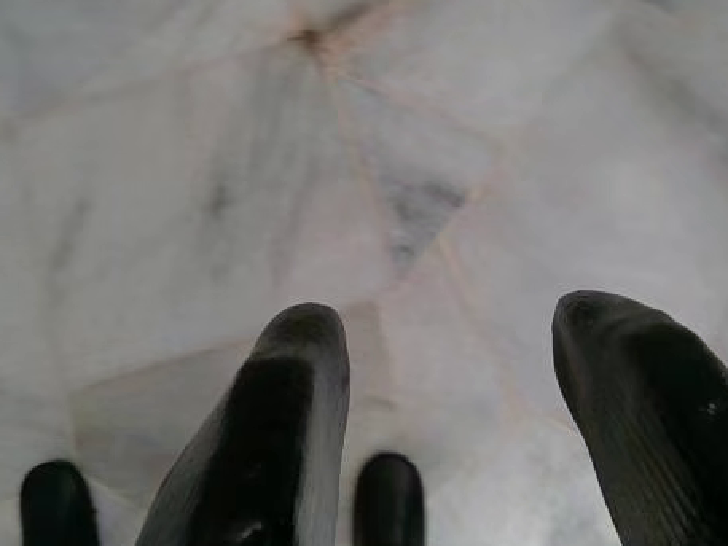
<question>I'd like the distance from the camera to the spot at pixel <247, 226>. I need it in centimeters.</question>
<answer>70.5 centimeters</answer>
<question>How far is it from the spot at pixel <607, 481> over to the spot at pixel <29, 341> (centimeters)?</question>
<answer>73.1 centimeters</answer>
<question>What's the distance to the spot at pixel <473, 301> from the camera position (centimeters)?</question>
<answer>66.9 centimeters</answer>
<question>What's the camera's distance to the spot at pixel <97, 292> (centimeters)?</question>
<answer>70.9 centimeters</answer>
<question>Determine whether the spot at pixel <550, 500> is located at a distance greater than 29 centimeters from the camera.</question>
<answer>Yes</answer>
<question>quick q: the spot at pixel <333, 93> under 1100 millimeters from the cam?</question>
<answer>Yes</answer>
